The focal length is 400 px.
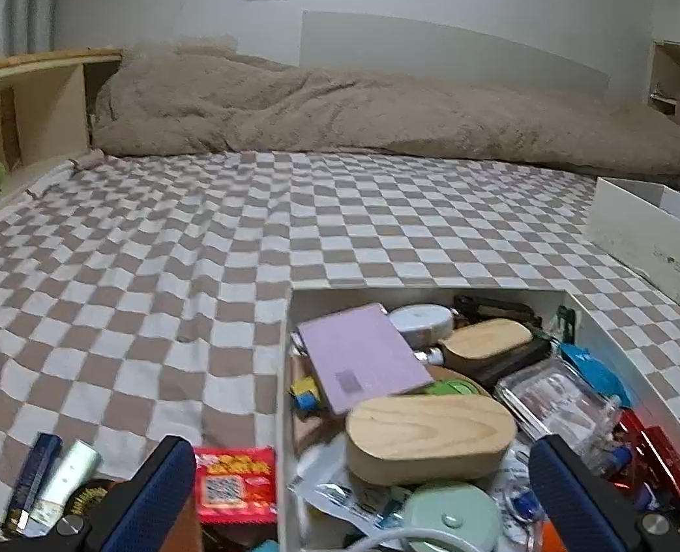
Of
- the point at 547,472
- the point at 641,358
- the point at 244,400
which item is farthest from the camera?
the point at 641,358

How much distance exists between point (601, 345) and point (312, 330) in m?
0.245

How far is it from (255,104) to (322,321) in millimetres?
835

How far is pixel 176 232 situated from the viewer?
525mm

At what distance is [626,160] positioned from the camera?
0.946m

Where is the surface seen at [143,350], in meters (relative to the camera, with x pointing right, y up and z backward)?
(-0.171, -0.061, -0.315)

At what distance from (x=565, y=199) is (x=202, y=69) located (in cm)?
93.8

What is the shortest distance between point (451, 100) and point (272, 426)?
3.286 ft

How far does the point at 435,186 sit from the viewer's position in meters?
0.754

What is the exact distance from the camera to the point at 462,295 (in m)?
0.336

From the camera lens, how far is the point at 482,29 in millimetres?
1108

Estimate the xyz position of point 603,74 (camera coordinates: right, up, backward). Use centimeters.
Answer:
(99.9, 82.9, -117.3)

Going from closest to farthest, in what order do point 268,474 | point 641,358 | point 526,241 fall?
point 268,474 → point 641,358 → point 526,241

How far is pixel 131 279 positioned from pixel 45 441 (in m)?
0.245

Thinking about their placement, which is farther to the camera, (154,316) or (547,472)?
(154,316)

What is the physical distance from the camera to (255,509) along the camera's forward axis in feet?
0.603

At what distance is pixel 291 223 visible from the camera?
0.573 metres

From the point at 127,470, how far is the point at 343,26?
1279mm

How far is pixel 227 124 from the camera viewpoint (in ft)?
2.995

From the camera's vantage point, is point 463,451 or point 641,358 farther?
point 641,358

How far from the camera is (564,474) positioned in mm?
79

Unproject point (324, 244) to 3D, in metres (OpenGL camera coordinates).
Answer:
(-0.020, 0.042, -0.520)

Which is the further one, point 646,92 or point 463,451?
point 646,92
